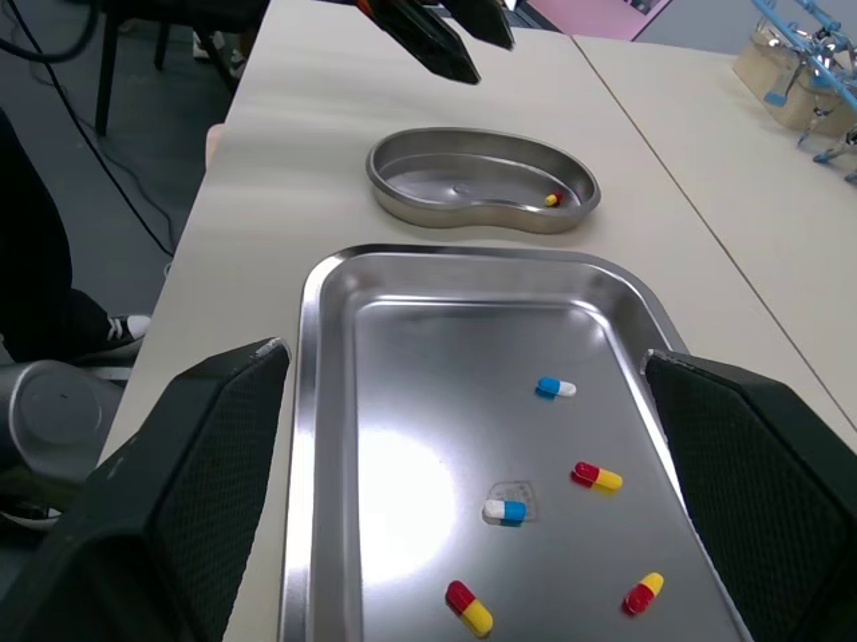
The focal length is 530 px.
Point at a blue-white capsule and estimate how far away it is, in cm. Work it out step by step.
Position in the image: (510, 511)
Edge pixels: (484, 510), (525, 510)
Size in the image = 525 - 484 = 41 px
Physical size ≈ 1.8 cm
Distance = focal length * physical size / size in the image = 530 * 1.8 / 41 = 23.3 cm
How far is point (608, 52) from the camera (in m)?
0.69
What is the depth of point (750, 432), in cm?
7.1
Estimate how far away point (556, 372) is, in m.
0.30
